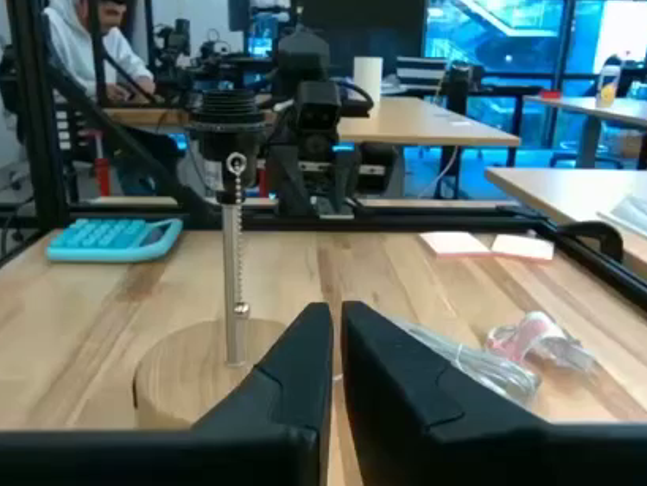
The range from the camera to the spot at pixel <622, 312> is 0.594 m.
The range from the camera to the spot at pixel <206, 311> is 0.553 m.
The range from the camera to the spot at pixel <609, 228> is 0.770 m.
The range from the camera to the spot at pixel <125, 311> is 0.547 m.
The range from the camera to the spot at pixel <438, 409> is 0.063 m.
